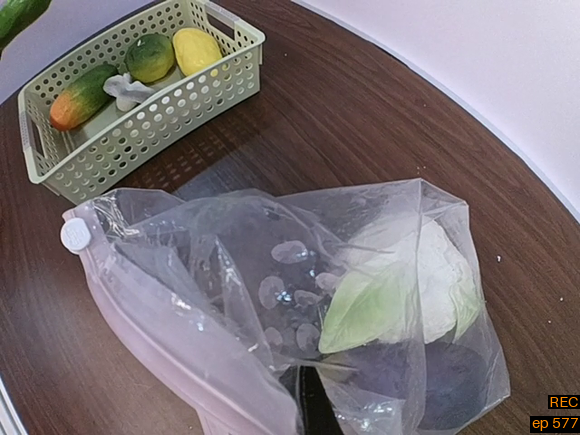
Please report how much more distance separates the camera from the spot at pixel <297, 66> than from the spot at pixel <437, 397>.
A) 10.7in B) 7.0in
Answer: B
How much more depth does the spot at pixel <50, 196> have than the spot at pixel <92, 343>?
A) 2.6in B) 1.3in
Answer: A
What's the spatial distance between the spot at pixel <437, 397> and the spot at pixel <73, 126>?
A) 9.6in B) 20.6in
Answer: B
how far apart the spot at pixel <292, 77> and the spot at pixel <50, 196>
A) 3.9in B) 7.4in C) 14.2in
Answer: C
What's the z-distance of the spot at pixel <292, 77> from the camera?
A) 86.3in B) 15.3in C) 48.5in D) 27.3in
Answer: B
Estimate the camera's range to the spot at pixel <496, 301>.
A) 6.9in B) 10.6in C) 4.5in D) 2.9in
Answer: B
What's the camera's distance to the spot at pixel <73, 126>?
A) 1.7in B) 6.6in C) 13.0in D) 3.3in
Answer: C
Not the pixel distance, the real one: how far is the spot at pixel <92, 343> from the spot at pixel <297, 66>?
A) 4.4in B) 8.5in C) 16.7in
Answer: C
